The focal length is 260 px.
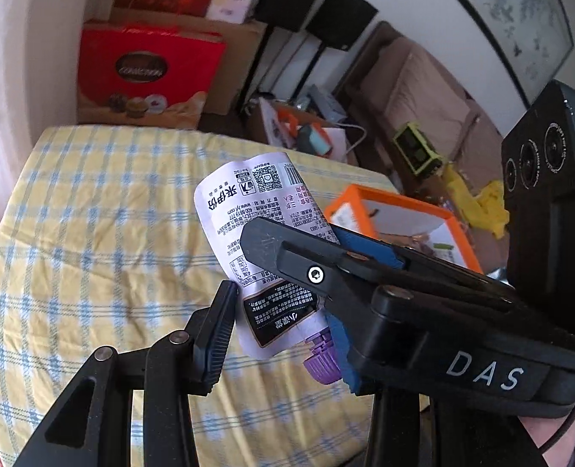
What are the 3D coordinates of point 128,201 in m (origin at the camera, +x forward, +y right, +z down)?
(0.220, -0.155, -0.030)

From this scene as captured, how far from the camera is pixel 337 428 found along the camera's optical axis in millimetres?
184

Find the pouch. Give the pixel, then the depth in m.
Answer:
(241,211), 0.118 m

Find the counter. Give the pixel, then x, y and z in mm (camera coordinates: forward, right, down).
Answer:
(93, 223), at (190, -177, -7)

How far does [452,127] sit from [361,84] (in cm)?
48.3

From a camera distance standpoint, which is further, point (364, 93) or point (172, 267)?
point (364, 93)

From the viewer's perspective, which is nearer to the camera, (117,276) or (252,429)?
(252,429)

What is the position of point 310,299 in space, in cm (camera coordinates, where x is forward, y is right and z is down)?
(11.6, 1.1, 3.0)

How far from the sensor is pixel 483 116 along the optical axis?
1086 millimetres

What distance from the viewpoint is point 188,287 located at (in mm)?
205

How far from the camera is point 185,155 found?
0.924ft

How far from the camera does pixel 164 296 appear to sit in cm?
19.2

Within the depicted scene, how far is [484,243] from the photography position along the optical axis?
3.700 ft

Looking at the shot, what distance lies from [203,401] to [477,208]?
126.2 centimetres

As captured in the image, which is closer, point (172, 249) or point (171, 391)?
point (171, 391)

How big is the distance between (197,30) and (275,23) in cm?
26.3

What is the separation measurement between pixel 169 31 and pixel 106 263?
0.462 m

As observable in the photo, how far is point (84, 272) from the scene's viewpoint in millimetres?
166

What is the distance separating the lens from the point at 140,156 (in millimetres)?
253
